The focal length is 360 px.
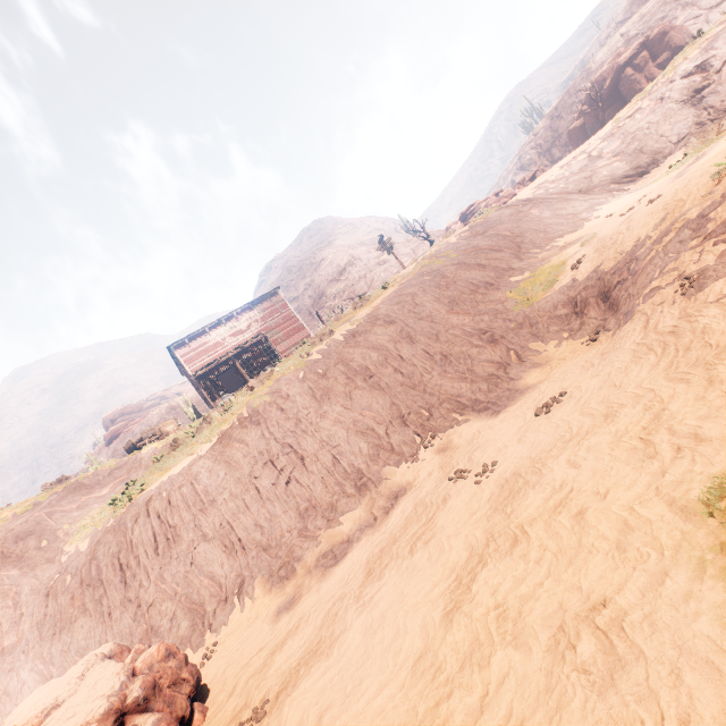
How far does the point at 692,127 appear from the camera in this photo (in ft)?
69.6

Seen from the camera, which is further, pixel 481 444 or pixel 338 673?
pixel 481 444

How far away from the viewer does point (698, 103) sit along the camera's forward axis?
2138cm

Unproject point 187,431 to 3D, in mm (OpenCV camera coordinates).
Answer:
(-10101, 3956, 20922)

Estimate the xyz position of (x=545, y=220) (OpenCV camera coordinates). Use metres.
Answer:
(9.09, -7.11, 18.12)

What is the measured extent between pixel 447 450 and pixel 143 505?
10278 mm

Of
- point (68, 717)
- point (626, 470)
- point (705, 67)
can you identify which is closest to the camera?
point (626, 470)

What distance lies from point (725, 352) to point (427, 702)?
19.4 ft

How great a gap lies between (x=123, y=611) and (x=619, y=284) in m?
16.4

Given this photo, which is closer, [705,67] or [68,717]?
[68,717]

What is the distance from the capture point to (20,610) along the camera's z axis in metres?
11.8

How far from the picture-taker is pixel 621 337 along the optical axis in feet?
24.8

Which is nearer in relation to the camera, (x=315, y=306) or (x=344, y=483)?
(x=344, y=483)

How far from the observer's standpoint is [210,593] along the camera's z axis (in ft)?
33.0

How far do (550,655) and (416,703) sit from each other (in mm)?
1463

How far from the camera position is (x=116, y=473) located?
19.0 m

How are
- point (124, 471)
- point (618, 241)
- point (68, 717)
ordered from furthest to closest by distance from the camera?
point (124, 471) > point (618, 241) > point (68, 717)

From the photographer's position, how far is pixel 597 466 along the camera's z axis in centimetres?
496

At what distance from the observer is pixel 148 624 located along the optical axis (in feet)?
32.8

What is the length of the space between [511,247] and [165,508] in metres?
17.6

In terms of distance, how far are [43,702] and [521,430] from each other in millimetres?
10038

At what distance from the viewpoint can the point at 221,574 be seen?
34.1 feet

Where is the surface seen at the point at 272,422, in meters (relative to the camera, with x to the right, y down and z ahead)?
(-3.19, 2.11, 12.84)
